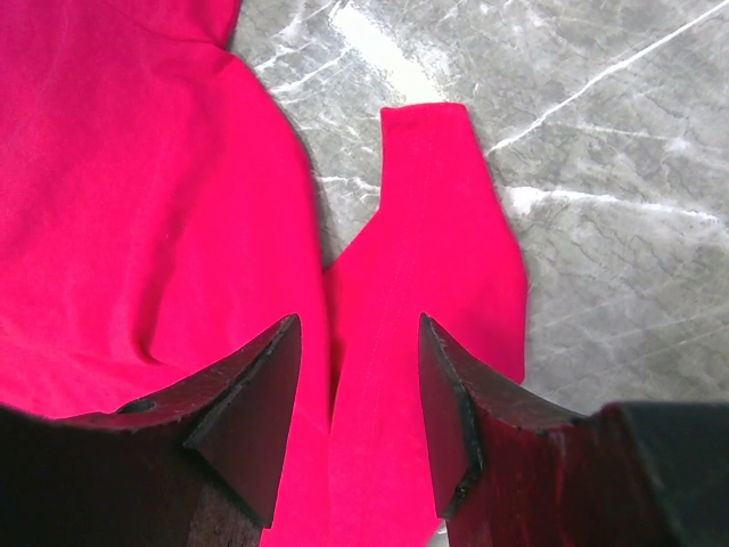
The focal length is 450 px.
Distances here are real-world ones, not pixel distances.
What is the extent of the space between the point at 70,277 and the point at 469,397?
0.284m

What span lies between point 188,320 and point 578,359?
0.203 metres

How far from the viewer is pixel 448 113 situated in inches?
8.01

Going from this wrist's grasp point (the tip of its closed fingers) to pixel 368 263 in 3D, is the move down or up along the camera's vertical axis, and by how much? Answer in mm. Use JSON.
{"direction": "up", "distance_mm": 22}

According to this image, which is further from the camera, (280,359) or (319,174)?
(319,174)

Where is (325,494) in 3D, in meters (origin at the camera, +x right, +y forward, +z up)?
(-0.028, 0.260, -0.130)

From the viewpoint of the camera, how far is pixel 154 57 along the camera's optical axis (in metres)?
0.238

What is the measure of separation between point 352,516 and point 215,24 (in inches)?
10.59

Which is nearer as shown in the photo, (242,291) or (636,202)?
(636,202)

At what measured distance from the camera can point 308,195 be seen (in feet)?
0.746

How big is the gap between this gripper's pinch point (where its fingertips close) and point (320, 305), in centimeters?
8.0

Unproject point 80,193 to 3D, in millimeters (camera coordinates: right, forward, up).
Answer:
(-175, 264, 46)

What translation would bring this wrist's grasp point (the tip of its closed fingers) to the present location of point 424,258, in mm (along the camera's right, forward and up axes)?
(30, 69, 25)

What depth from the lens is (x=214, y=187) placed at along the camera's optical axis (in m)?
0.239

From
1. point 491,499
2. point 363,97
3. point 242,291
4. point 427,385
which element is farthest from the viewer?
point 242,291

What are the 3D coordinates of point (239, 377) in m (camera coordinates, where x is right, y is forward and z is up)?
(-0.028, 0.092, -0.022)

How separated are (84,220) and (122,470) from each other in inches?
10.49

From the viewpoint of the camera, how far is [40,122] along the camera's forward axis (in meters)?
0.261

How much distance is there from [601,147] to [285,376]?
16.7 centimetres

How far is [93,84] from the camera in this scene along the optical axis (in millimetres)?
248

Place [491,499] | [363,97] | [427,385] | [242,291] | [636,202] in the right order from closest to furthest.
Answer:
[491,499] → [427,385] → [636,202] → [363,97] → [242,291]

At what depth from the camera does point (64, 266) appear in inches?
10.85

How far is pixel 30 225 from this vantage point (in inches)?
10.97

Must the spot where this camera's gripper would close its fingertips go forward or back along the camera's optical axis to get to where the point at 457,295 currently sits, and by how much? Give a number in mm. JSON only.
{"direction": "forward", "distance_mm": 68}

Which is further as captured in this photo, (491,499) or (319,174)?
(319,174)

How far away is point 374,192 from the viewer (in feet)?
0.739

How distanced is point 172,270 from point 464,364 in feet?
0.643
